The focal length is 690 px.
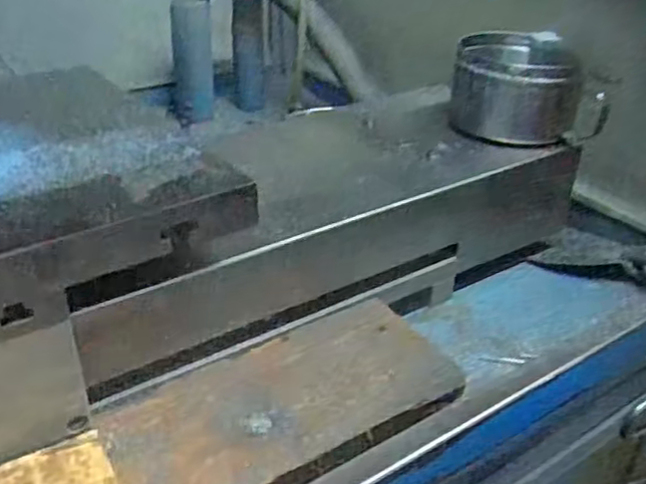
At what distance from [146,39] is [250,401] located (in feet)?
2.631

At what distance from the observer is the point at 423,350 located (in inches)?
23.27

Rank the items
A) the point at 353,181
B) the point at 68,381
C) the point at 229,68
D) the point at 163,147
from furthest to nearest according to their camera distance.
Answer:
the point at 229,68
the point at 353,181
the point at 163,147
the point at 68,381

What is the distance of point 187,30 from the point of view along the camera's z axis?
3.442ft

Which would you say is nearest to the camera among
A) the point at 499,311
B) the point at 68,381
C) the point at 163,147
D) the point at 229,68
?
the point at 68,381

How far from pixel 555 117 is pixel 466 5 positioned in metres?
0.358

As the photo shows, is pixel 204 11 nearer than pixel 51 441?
No

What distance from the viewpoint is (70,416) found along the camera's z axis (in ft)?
1.543

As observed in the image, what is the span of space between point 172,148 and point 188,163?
36 mm

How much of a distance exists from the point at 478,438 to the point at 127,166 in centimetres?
33.5

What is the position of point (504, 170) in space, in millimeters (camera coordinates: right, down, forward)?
(176, -69, 671)

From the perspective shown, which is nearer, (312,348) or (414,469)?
(414,469)

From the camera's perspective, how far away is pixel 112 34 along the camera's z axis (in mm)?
1094

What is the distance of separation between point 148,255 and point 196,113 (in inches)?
28.85

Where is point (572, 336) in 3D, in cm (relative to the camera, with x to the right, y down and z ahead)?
(23.2, 8.7, 64.1)

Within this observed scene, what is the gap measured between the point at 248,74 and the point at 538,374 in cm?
77.4

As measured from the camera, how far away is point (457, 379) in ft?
1.879

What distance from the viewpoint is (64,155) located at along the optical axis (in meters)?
0.506

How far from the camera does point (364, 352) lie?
58.0cm

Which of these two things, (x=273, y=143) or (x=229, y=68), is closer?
(x=273, y=143)

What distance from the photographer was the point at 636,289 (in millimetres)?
702

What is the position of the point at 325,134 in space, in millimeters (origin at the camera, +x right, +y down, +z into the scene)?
(3, -116, 747)

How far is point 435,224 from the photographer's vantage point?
65.7 centimetres
